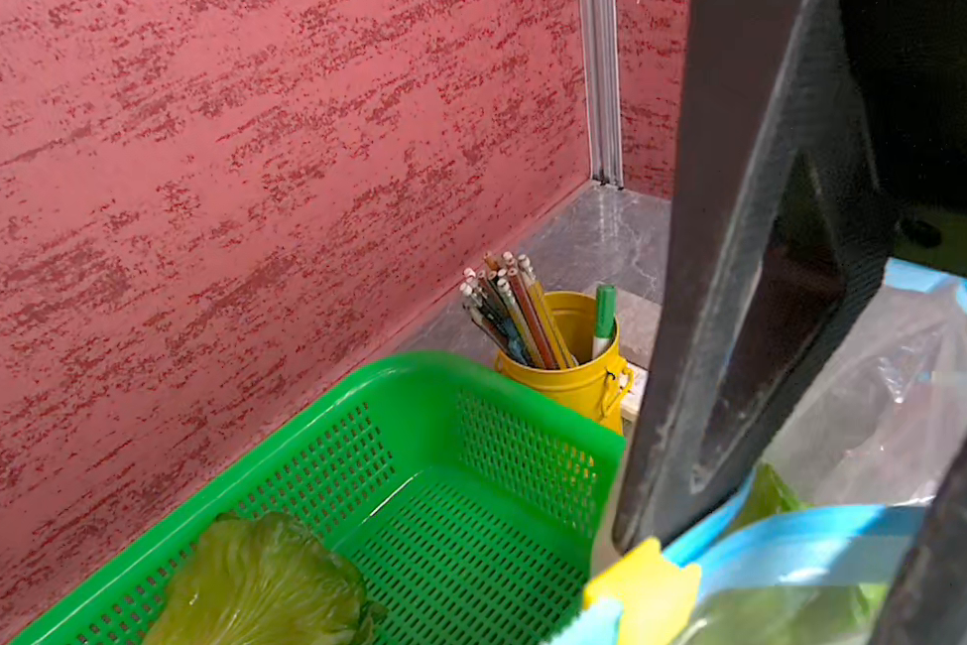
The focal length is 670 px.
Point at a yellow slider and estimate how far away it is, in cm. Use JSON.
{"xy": [646, 580], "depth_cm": 8.7}
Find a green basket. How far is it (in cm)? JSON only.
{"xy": [433, 467], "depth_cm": 56.3}
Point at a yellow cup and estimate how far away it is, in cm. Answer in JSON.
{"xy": [592, 389], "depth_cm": 49.1}
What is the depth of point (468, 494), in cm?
54.5
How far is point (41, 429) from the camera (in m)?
0.480
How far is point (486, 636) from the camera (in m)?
0.455
